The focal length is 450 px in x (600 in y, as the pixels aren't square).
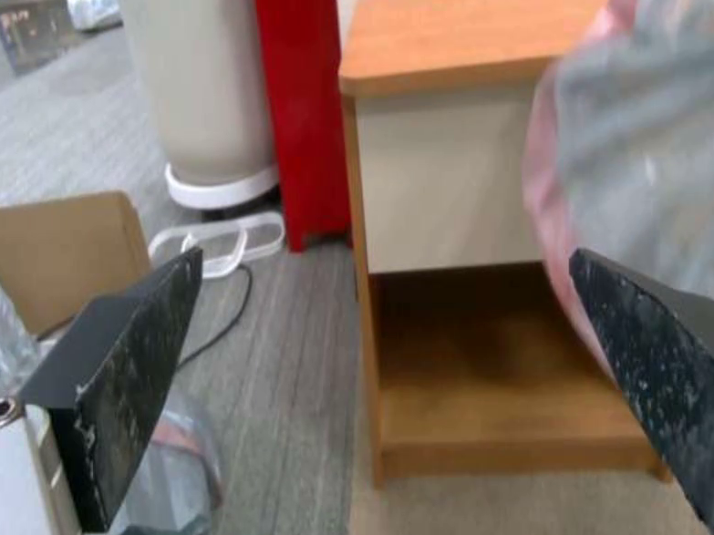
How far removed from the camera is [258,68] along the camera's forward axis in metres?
1.012

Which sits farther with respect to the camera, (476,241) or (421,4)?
(421,4)

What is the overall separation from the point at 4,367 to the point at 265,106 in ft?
2.145

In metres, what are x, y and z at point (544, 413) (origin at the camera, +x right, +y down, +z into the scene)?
(0.251, 0.146, 0.606)

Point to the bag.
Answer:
[682, 124]

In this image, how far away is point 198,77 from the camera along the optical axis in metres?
0.967

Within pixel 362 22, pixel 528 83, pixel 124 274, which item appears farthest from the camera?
pixel 124 274

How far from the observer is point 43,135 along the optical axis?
1830mm

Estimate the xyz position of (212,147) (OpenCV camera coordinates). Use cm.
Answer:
(-34.5, -21.5, 104.5)

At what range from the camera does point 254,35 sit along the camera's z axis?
0.979 m

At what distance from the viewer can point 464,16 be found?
493 millimetres

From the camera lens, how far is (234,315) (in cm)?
91.3

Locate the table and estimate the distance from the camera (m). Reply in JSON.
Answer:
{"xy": [471, 34], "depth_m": 0.439}

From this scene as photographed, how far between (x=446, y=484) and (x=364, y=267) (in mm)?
296

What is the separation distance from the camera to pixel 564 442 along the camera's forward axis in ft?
1.914

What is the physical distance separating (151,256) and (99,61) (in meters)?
2.172

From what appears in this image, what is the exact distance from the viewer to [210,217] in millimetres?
1165

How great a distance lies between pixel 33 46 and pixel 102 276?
338.8 centimetres

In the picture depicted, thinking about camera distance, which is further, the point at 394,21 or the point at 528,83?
the point at 394,21
